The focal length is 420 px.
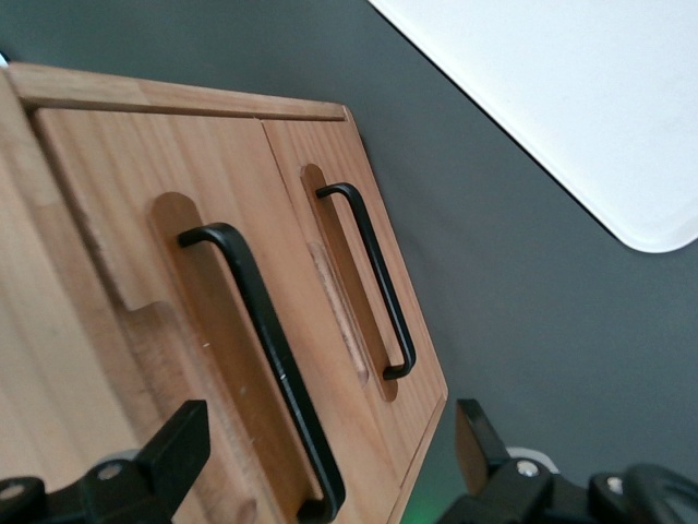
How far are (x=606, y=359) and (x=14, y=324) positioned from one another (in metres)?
0.452

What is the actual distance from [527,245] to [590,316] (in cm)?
8.9

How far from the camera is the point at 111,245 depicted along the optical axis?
0.179 m

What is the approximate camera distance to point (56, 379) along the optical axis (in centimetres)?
18.0

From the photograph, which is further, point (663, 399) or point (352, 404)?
point (663, 399)

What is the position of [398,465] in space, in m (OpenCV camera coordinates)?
(0.036, 0.167, 0.344)

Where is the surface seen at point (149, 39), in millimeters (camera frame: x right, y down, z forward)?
(-255, -278, 520)

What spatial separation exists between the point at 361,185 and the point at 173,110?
0.208 m

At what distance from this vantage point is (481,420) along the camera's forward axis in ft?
0.396

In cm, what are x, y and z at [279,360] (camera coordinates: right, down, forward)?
(-3.6, 4.7, 20.2)

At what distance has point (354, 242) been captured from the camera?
363 millimetres

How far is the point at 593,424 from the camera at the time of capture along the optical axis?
0.422m

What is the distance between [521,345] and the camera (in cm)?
43.1

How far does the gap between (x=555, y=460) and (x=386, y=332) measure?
0.255 metres

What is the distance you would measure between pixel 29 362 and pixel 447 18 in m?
0.395

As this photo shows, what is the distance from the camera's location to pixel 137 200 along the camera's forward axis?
19.5cm

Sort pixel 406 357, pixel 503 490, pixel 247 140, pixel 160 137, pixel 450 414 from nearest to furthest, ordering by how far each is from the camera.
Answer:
pixel 503 490, pixel 160 137, pixel 247 140, pixel 406 357, pixel 450 414

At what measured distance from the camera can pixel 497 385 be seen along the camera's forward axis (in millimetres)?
455

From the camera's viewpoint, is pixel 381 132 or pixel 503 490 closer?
pixel 503 490

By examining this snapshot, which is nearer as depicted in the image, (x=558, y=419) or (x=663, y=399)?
(x=663, y=399)

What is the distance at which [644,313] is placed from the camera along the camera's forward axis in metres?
0.374

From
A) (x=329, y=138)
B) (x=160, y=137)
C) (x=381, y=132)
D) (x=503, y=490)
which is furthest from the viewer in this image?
(x=381, y=132)

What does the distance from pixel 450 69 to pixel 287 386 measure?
319 mm
